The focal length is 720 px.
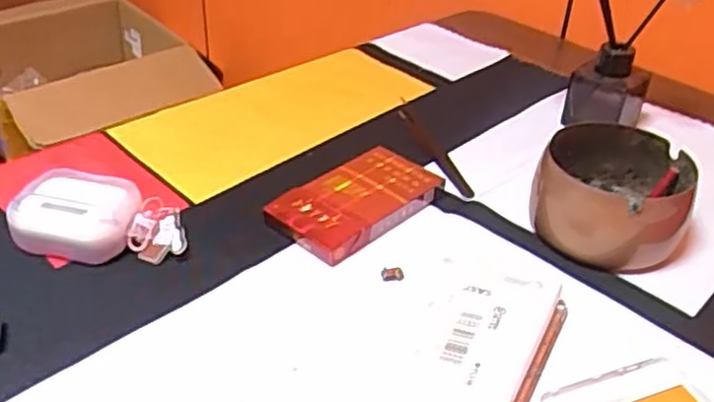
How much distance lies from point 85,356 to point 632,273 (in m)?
0.288

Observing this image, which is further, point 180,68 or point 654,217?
point 180,68

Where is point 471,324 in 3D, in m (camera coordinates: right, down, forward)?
(0.054, 0.059, 0.339)

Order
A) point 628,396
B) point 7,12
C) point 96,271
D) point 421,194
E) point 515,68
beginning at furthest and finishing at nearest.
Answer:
point 7,12, point 515,68, point 421,194, point 96,271, point 628,396

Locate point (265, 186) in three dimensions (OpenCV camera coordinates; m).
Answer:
(-0.059, -0.009, 0.464)

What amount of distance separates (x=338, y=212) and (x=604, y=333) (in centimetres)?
15.5

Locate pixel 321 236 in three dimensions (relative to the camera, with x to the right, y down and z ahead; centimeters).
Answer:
(-2.0, 2.0, 39.5)

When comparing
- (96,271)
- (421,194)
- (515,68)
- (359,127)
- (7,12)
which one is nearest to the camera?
(96,271)

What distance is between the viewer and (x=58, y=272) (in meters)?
0.385

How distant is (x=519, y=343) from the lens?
1.086ft

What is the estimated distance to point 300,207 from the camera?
413 mm

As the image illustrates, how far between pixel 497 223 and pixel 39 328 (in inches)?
10.13

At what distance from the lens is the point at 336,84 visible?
561 mm

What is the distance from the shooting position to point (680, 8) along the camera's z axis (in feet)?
2.598

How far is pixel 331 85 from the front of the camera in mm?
560

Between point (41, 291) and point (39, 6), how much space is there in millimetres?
936

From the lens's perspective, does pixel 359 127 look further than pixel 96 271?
Yes

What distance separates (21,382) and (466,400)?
196 millimetres

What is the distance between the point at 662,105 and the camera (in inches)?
21.99

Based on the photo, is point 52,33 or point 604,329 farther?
point 52,33

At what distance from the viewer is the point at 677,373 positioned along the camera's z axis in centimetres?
33.4

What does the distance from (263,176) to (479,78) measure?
236mm

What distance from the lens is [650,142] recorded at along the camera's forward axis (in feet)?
1.420
